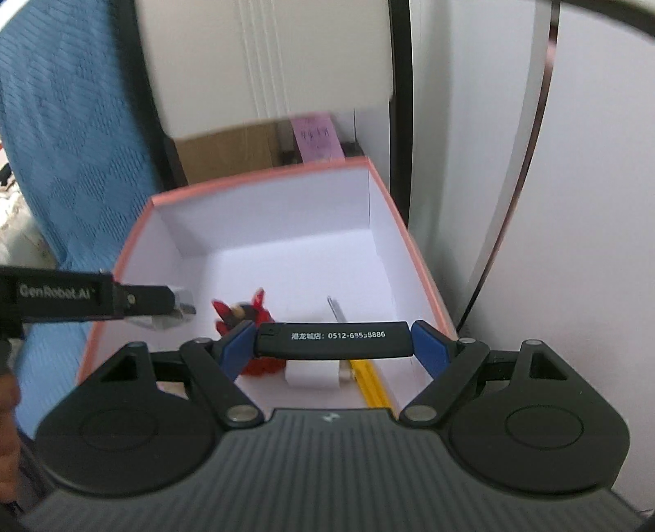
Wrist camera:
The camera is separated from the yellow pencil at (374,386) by 25.5 centimetres.
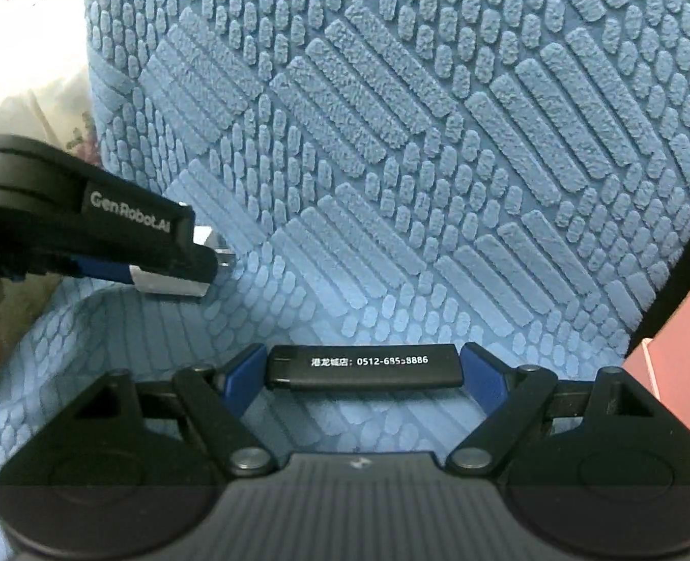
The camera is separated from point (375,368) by 12.7 centimetres.
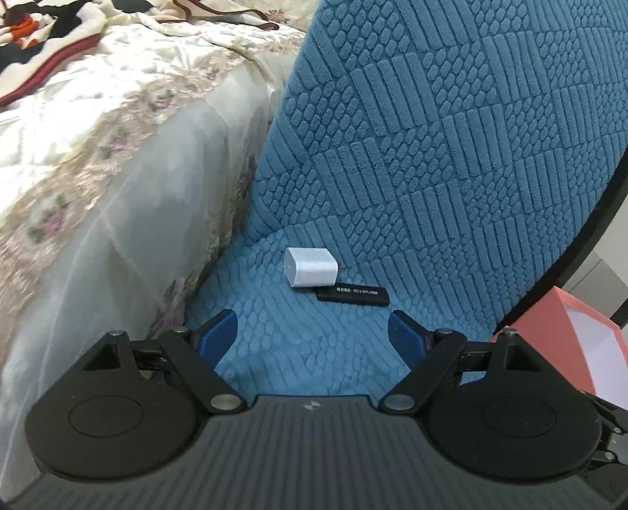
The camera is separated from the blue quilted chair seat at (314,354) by 24.6 centimetres.
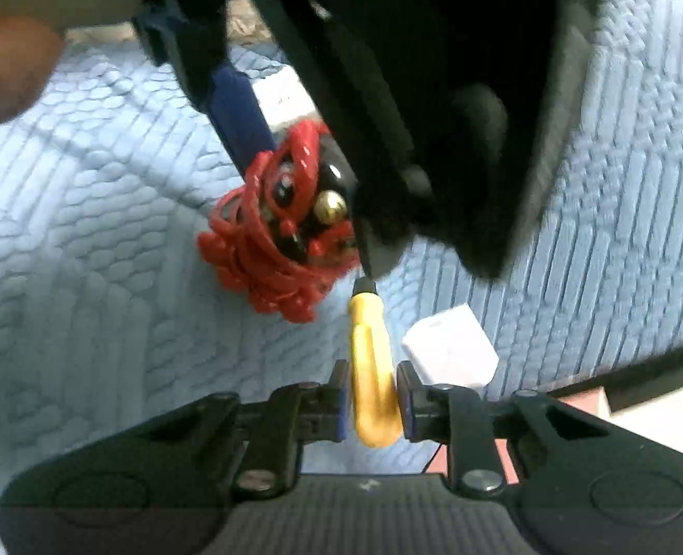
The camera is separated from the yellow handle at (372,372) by 12.5 centimetres.
